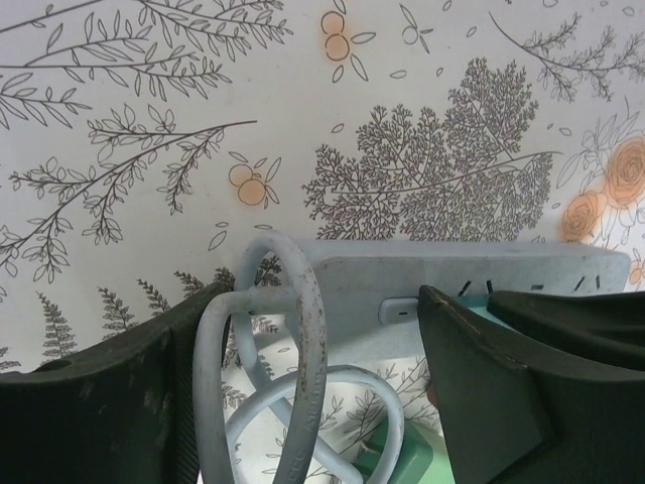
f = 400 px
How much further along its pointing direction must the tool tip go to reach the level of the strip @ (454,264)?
0.011 m
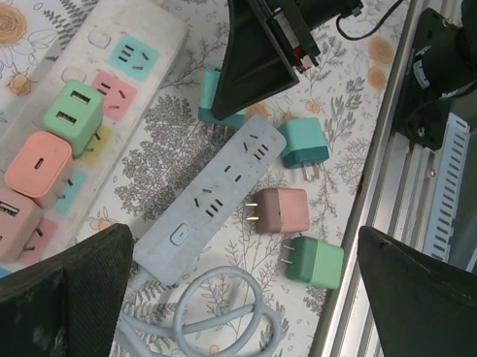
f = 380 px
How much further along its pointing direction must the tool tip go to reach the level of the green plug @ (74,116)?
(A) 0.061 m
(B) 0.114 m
B
